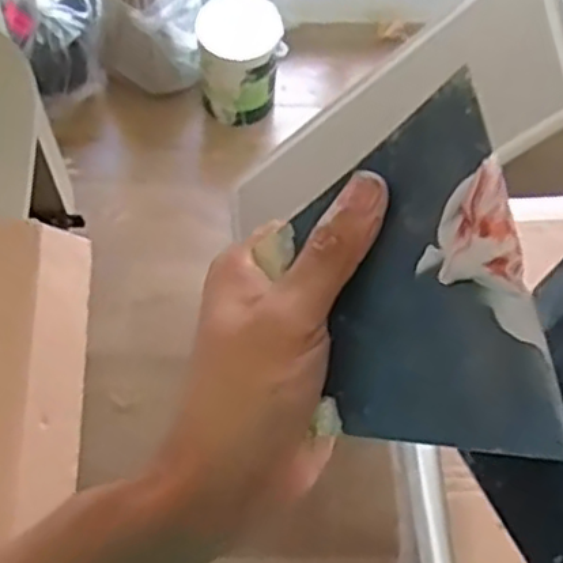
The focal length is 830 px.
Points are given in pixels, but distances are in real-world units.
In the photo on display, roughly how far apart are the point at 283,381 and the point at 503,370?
0.254 ft

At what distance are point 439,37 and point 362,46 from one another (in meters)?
0.73

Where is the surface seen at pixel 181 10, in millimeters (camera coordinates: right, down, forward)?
(-212, -568, 1803)

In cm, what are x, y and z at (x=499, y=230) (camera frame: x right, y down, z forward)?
(7.6, -1.7, 29.5)

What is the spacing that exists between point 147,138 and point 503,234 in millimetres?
1645

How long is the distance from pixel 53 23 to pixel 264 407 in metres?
1.63

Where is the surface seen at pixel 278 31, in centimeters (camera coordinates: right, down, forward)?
(-0.8, -50.6, 175.4)

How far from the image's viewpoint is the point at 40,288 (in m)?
1.14

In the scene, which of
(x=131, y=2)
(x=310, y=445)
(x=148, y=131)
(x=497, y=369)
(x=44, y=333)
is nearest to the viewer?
(x=497, y=369)

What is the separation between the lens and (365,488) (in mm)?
1439

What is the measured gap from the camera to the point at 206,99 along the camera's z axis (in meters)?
1.86

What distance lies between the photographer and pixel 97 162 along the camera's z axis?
185.9 cm

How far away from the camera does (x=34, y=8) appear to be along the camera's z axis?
5.734ft

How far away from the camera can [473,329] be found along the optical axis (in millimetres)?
298

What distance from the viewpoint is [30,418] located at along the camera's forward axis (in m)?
1.07

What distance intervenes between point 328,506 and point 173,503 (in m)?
1.19

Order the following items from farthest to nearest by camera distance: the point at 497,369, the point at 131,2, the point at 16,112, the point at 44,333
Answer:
the point at 131,2 > the point at 16,112 > the point at 44,333 > the point at 497,369

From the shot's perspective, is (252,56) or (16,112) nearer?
(16,112)

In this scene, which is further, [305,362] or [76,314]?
[76,314]

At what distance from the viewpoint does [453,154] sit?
31.1 centimetres

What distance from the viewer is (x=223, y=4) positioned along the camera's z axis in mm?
1792

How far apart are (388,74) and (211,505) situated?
113.0cm
